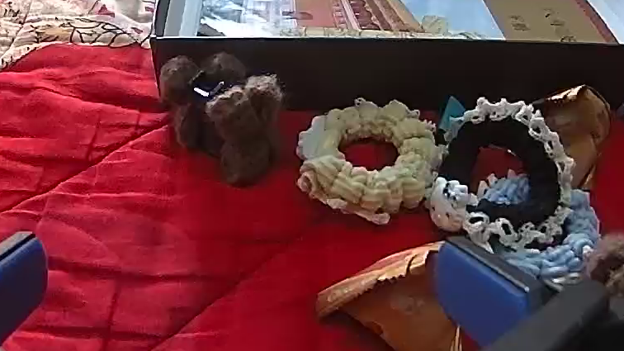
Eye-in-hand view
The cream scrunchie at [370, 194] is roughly 60 millimeters across.
